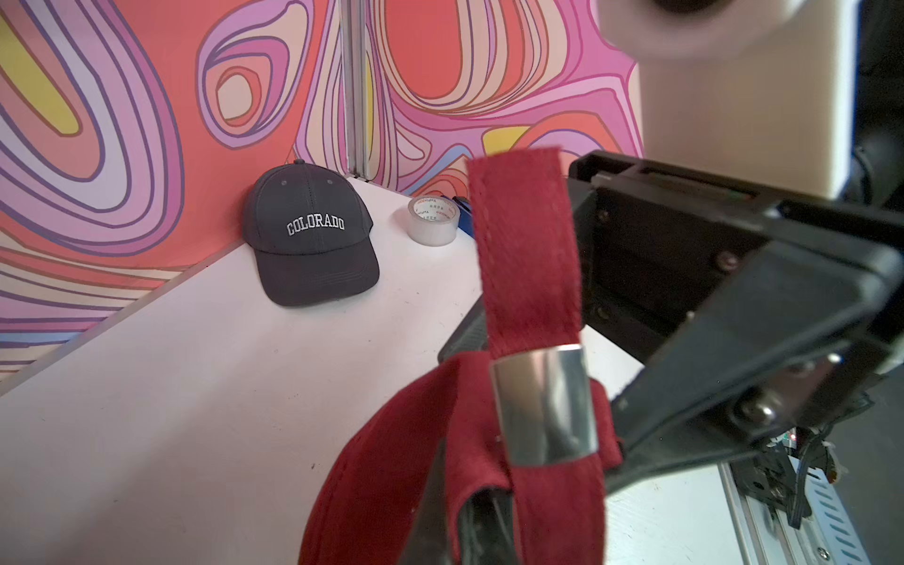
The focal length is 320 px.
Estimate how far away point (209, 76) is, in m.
0.424
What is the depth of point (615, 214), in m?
0.115
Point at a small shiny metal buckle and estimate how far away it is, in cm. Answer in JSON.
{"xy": [541, 387], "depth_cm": 6.4}
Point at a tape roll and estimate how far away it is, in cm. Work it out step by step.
Pixel: (431, 213)
Edge pixels: (408, 220), (458, 221)
Apparent size = √((458 - 408)² + (221 - 220)²) = 50 px
Actual size ≈ 9.1 cm
Depth = focal length × actual size / apparent size = 320 × 9.1 / 50 = 58.2 cm
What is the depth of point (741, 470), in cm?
35.3
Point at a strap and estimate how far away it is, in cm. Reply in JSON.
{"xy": [522, 206], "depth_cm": 6.3}
